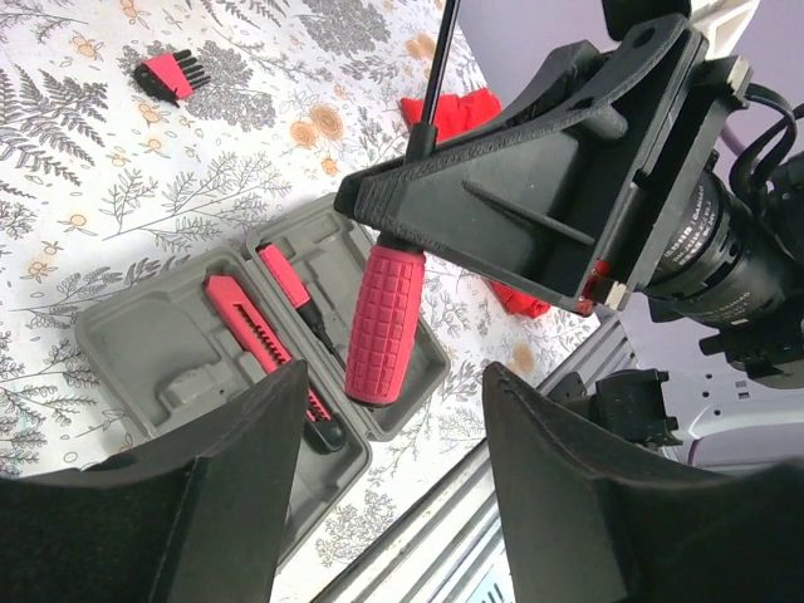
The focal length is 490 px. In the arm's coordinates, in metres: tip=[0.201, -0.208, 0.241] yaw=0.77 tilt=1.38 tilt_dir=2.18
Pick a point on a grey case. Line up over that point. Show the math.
Grey case: at (157, 344)
Where the gripper would land: (354, 382)
Offset right in the image ≈ -0.017 m
Offset up in the image ≈ 0.068 m
Image right, in the arm's axes = (cos(yaw), sin(yaw)) = (cos(0.77), sin(0.77)) = (0.718, 0.696)
Image up, in the arm's axes = (-sin(yaw), cos(yaw)) = (-0.696, 0.718)
Move = offset right × image right + offset up × image up = -0.017 × (0.718, 0.696) + 0.068 × (-0.696, 0.718) = (-0.060, 0.037) m
Goal = tip + move = (0.201, -0.208) + (-0.060, 0.037) = (0.141, -0.171) m
Length of the move = √((-0.060)² + 0.037²) = 0.070 m
Lined up to begin with (within 0.02 m)? 0.070 ≥ 0.02, so no
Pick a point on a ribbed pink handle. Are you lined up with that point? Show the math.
Ribbed pink handle: at (390, 298)
Where the gripper would land: (354, 382)
Offset right in the image ≈ 0.000 m
Offset up in the image ≈ 0.024 m
Image right, in the arm's axes = (cos(yaw), sin(yaw)) = (cos(0.77), sin(0.77)) = (0.718, 0.696)
Image up, in the arm's axes = (-sin(yaw), cos(yaw)) = (-0.696, 0.718)
Move = offset right × image right + offset up × image up = 0.000 × (0.718, 0.696) + 0.024 × (-0.696, 0.718) = (-0.017, 0.017) m
Goal = tip + move = (0.201, -0.208) + (-0.017, 0.017) = (0.184, -0.191) m
Length of the move = √((-0.017)² + 0.017²) = 0.024 m
Lined up (within 0.02 m)? 0.024 ≥ 0.02, so no
